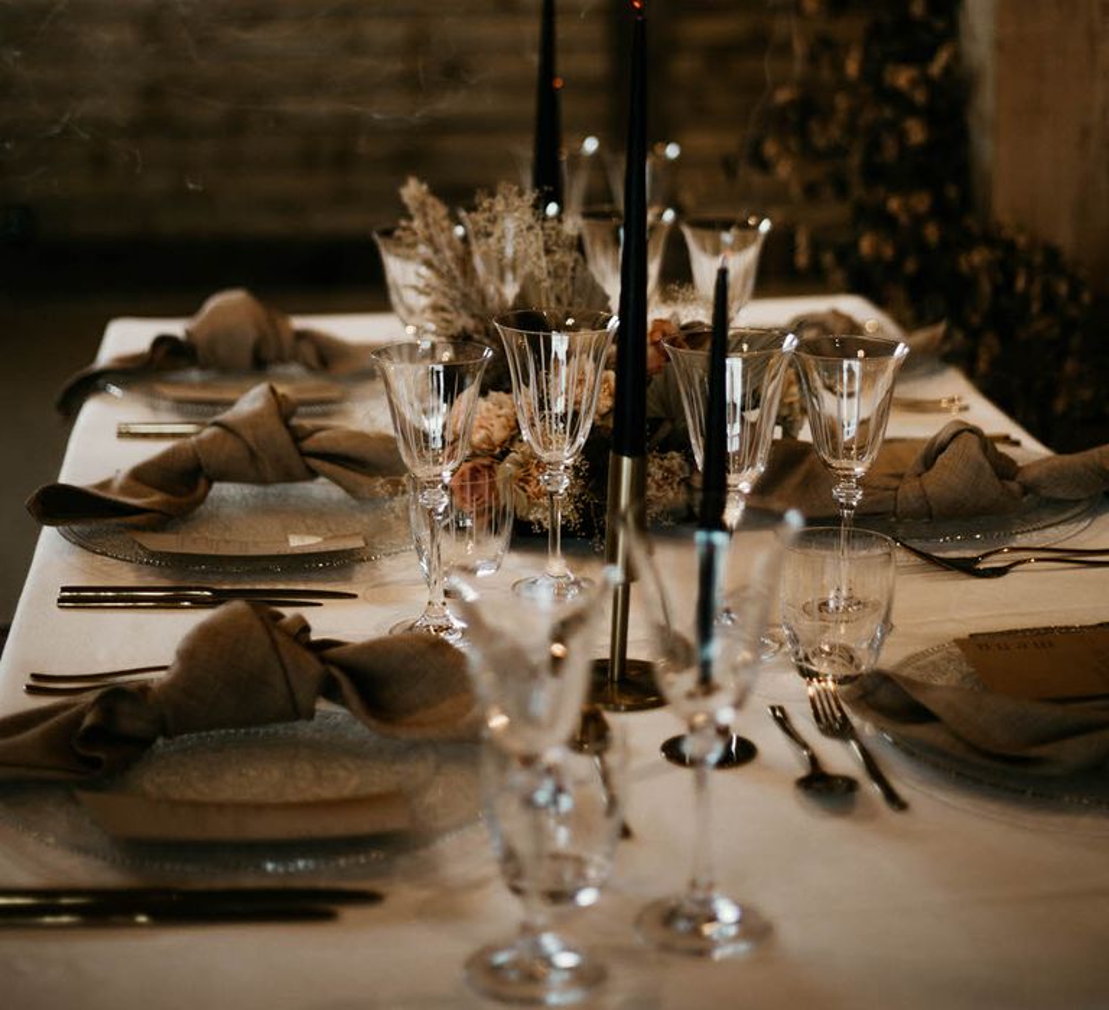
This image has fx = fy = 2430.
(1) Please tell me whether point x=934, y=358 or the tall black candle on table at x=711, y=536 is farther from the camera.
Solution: Of point x=934, y=358 and the tall black candle on table at x=711, y=536, the more distant from the viewpoint is point x=934, y=358.
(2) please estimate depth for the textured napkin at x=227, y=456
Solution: In camera coordinates, the textured napkin at x=227, y=456 has a depth of 2.01m.
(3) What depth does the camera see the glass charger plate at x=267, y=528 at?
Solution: Looking through the camera, the glass charger plate at x=267, y=528 is about 1.96m away.
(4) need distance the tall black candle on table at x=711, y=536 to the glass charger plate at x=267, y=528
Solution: The distance of the tall black candle on table at x=711, y=536 from the glass charger plate at x=267, y=528 is about 0.64m.
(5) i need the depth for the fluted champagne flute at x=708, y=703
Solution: From the viewpoint of this photo, the fluted champagne flute at x=708, y=703 is 1.39m away.
